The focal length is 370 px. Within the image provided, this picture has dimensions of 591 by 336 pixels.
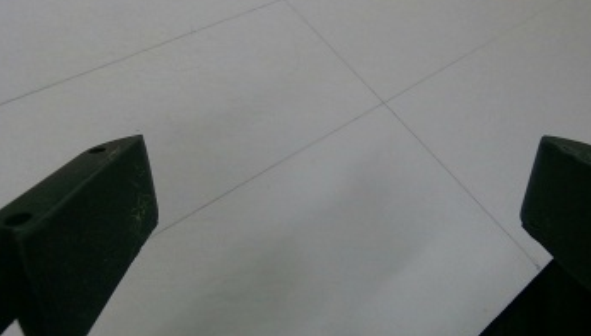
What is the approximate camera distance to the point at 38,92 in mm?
181

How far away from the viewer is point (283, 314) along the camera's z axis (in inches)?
5.56

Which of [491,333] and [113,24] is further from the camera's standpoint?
[113,24]

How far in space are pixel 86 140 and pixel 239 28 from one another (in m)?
0.10

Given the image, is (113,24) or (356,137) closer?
(356,137)

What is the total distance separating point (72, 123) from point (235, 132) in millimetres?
74

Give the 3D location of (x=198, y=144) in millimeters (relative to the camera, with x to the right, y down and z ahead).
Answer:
(-45, -11, 175)

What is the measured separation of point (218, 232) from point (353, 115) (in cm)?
8.9

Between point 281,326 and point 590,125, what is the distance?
0.20 m

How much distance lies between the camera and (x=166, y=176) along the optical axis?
0.17m

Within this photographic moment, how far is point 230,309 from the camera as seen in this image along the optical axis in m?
0.14

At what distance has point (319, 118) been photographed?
0.19 metres

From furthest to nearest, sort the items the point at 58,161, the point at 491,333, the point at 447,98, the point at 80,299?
1. the point at 447,98
2. the point at 58,161
3. the point at 491,333
4. the point at 80,299

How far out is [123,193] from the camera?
78mm

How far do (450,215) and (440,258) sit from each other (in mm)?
22

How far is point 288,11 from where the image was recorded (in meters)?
0.22

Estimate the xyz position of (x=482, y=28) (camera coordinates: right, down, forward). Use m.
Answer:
(0.120, -0.089, 0.232)

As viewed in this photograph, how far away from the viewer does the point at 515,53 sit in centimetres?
22.3

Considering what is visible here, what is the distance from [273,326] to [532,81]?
0.662 ft

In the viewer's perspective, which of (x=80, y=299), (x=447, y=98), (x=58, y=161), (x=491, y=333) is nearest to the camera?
(x=80, y=299)

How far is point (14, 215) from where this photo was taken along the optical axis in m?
0.06

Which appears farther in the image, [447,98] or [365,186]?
[447,98]

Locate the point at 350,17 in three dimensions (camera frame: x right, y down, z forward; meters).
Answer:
(0.033, -0.091, 0.225)
